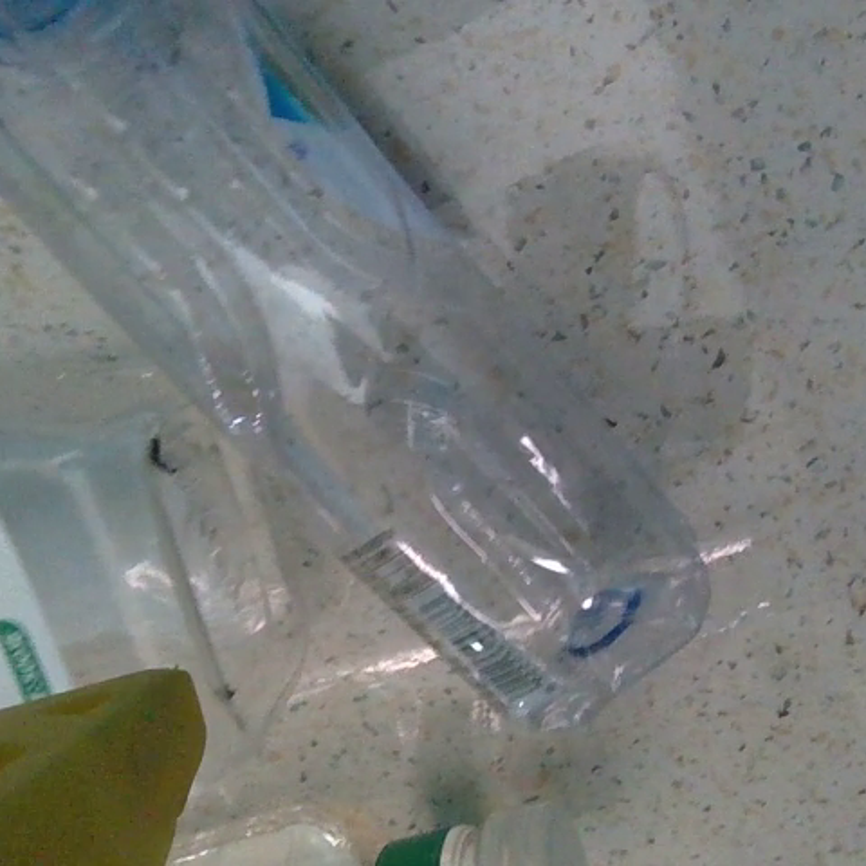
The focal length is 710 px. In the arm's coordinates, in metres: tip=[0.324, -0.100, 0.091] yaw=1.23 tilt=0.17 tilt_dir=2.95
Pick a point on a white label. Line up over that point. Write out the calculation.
White label: pixel (11, 663)
Spot straight below the gripper: (550, 586)
Error right in the image: about -0.101 m
Error up in the image: about -0.017 m
Image right, in the arm's axes = (cos(yaw), sin(yaw)) = (cos(1.23), sin(1.23)) = (0.334, 0.942)
Image up, in the arm's axes = (-sin(yaw), cos(yaw)) = (-0.942, 0.334)
Move = error right * image right + error up * image up = -0.101 * (0.334, 0.942) + (-0.017) * (-0.942, 0.334) = (-0.018, -0.101) m
Goal = tip + move = (0.324, -0.100) + (-0.018, -0.101) = (0.306, -0.201) m
Length of the move = sqrt((-0.018)^2 + (-0.101)^2) = 0.103 m
Lined up already (within 0.02 m)? 0.103 >= 0.02, so no
